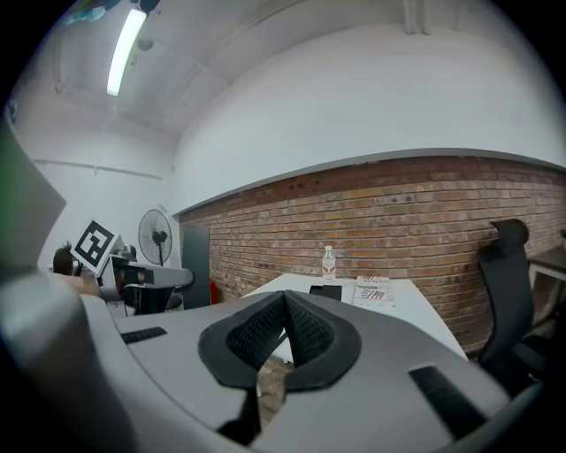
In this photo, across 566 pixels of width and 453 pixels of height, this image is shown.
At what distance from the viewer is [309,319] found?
0.229ft

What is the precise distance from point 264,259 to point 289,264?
23.1cm

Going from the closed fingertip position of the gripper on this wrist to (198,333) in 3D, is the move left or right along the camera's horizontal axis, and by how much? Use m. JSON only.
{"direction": "left", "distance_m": 0.030}

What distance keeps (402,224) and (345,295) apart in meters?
0.498

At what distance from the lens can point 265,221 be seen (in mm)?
1074

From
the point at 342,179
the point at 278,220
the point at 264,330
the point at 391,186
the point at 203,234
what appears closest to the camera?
the point at 264,330

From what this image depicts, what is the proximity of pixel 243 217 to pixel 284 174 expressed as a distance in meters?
0.580

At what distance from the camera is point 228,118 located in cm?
121.7

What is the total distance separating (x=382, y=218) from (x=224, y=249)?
56.00 inches

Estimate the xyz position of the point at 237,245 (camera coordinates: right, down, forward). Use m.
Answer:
(-0.449, 0.195, 1.245)

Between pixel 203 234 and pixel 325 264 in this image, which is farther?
pixel 325 264

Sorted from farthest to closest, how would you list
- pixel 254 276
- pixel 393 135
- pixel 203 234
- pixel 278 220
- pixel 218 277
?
pixel 218 277
pixel 254 276
pixel 278 220
pixel 393 135
pixel 203 234

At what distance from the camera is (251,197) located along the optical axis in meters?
1.162

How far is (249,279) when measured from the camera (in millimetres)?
1155

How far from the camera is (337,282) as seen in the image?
2.334 feet

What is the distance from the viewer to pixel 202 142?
1509 millimetres

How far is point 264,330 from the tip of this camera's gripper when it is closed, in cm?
3.7

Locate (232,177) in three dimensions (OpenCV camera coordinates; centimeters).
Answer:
(-45.2, -42.0, 108.9)

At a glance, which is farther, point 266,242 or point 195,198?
point 195,198

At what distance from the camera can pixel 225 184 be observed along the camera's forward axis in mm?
1141

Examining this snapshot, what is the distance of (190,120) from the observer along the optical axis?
190.0 centimetres

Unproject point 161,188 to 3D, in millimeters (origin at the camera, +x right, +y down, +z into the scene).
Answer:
(-2361, -704, 1999)

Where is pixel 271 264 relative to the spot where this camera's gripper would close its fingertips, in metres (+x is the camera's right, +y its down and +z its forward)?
(-0.088, 0.253, 0.924)

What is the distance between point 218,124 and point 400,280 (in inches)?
88.32

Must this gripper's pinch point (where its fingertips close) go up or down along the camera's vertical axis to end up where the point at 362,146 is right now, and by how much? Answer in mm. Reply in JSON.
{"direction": "up", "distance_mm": 471}

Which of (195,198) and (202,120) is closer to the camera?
(195,198)

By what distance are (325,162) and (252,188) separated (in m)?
0.693
